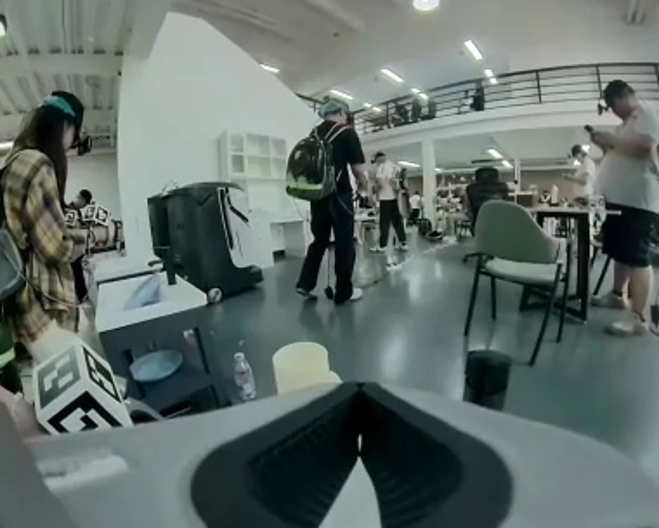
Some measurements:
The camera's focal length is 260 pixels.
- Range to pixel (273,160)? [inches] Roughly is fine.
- 150in.
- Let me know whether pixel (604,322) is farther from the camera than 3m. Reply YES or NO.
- NO.
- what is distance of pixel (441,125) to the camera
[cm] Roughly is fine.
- 500cm.
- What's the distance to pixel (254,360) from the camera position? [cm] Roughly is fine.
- 143cm.
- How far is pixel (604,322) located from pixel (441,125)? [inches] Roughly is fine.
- 205in.
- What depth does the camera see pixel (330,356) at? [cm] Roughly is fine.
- 143cm.
